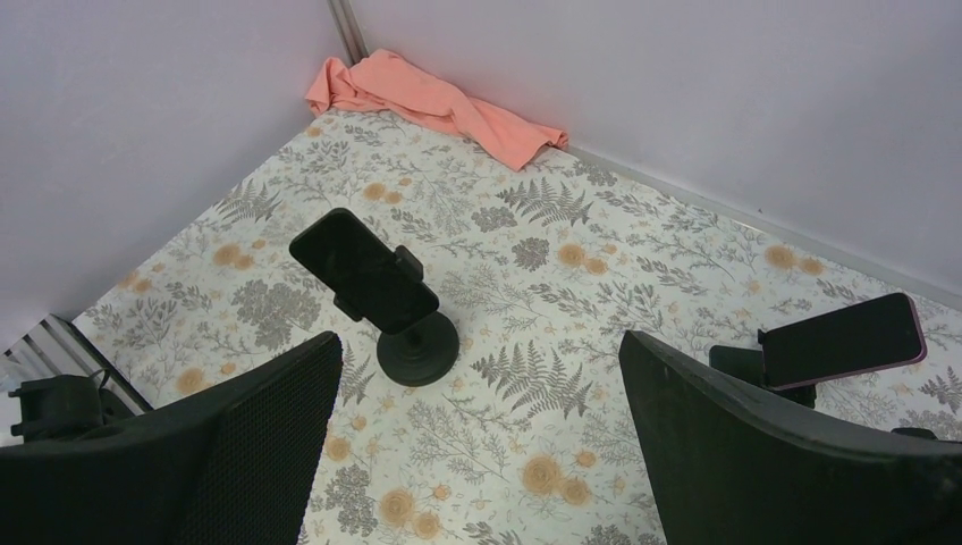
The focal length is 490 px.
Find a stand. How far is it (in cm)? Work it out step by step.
Pixel: (419, 351)
Opposite edges: (382, 367), (458, 337)
Apparent span = √((458 - 382)² + (367 - 337)²) = 82 px
Real span ≈ 10.9 cm
Depth = focal length · real span / apparent span = 490 · 10.9 / 82 = 65.1 cm
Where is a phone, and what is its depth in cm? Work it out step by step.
Pixel: (860, 340)
Opposite edges: (834, 311), (848, 375)
Apparent span = √((848 - 834)² + (375 - 311)²) = 66 px
Real span ≈ 6.7 cm
Depth = focal length · real span / apparent span = 490 · 6.7 / 66 = 49.7 cm
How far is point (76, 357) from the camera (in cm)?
73.4
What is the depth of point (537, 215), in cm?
77.9
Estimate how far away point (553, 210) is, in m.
0.78
